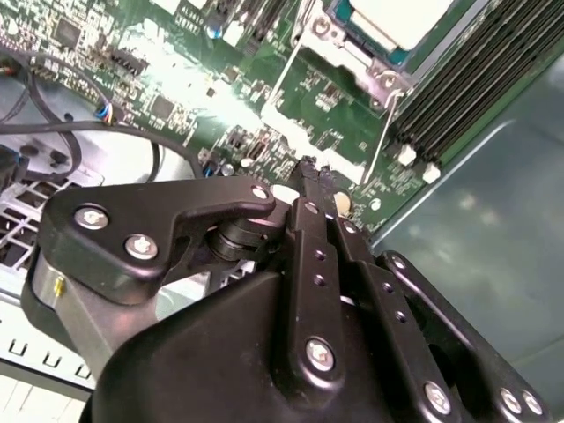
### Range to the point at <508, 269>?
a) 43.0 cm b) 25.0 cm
b)

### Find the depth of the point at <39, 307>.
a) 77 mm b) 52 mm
a)

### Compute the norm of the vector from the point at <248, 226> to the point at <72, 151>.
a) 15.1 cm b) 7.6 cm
a)

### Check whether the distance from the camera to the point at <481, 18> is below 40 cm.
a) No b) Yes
b)

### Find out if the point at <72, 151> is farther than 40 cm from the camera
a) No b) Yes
a)

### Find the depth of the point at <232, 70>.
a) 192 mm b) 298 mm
a)

